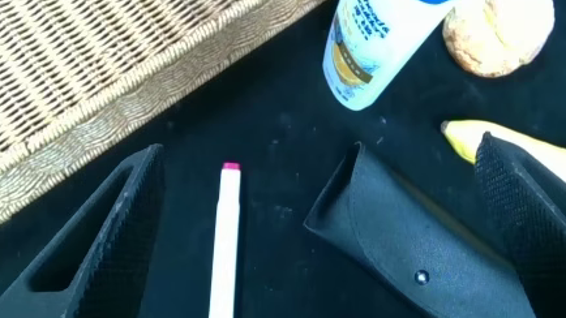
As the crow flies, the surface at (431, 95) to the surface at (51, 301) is 319 millimeters.
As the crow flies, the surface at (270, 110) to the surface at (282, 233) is 94 millimeters.
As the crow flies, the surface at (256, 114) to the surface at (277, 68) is 41 millimeters.
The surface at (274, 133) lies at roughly 320 millimeters from the camera.
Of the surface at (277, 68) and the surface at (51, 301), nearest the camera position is the surface at (51, 301).
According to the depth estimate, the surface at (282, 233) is 303 millimeters from the camera.
